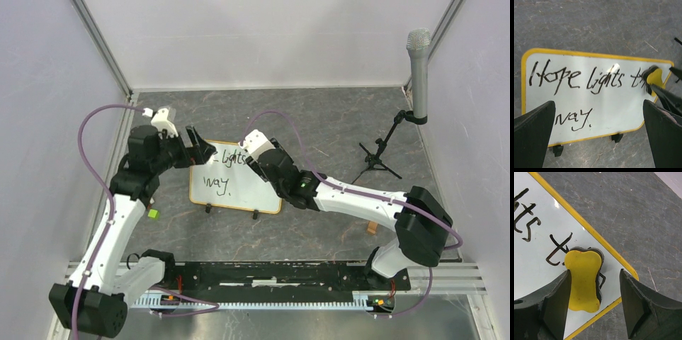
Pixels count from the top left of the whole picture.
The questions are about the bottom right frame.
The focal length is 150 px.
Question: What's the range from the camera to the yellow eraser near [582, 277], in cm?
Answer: roughly 15.0 centimeters

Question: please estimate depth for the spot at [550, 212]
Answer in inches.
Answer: roughly 6.0 inches

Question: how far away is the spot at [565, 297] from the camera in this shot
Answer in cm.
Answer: roughly 11.7 centimeters

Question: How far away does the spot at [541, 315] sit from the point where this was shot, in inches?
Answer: roughly 2.6 inches

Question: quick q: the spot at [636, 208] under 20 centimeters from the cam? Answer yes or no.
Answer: no

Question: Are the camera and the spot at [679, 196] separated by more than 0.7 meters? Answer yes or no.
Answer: no

